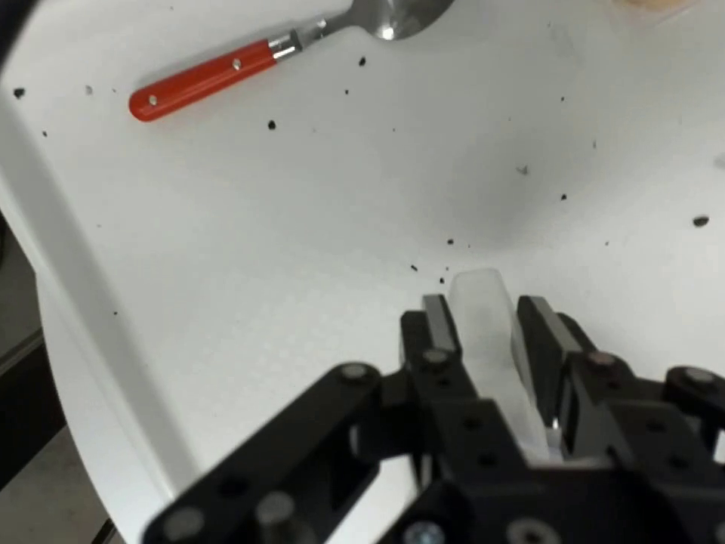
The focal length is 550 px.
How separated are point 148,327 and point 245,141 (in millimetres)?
137

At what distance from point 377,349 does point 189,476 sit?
16.1 centimetres

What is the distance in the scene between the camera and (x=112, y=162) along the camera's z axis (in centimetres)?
32.7

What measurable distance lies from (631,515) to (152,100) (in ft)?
0.975

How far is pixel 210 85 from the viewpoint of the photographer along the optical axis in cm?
30.0

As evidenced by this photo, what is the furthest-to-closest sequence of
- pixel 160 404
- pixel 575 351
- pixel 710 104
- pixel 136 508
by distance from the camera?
pixel 136 508 > pixel 160 404 > pixel 710 104 > pixel 575 351

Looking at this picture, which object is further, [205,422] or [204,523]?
[205,422]

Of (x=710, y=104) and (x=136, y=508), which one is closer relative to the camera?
(x=710, y=104)

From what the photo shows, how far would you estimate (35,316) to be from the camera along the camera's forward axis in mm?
1306

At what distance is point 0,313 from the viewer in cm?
130.8

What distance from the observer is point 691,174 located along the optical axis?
0.303m

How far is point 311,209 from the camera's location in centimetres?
32.6

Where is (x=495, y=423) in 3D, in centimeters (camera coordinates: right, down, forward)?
(2.4, 2.7, 9.8)

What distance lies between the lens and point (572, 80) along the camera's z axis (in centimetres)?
29.5

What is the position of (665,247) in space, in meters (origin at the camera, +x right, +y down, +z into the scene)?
(0.175, -0.014, 0.315)

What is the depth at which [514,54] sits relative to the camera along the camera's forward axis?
0.964ft

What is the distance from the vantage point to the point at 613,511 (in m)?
0.086

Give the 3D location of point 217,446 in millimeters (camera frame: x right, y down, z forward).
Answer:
(-99, 120, 384)

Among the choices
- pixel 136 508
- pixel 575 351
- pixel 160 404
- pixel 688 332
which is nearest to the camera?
pixel 575 351

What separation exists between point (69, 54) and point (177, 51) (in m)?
0.060

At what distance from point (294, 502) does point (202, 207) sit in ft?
0.881

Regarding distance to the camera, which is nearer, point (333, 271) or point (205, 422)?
point (333, 271)

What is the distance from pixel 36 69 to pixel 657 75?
33.9cm
